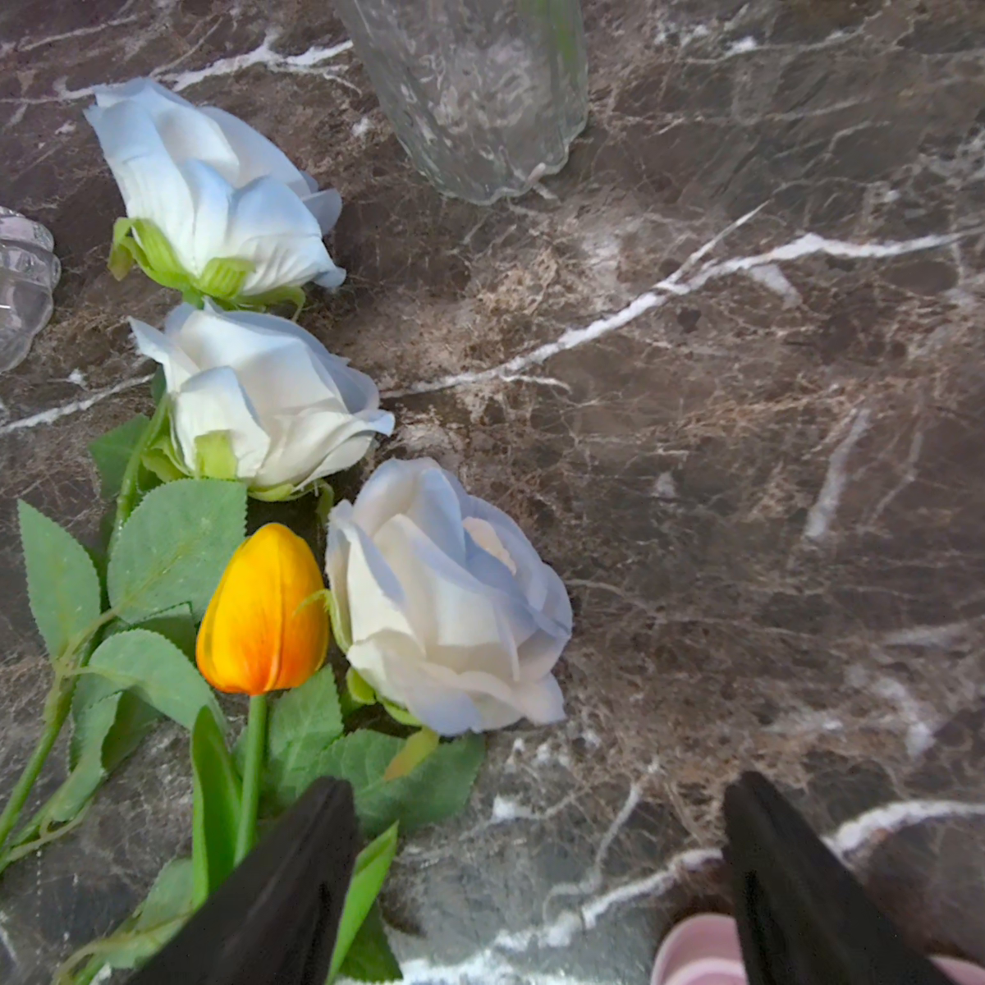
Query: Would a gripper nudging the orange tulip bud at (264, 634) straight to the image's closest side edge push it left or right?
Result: Left
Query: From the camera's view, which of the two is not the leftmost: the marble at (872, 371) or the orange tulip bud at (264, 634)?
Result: The marble
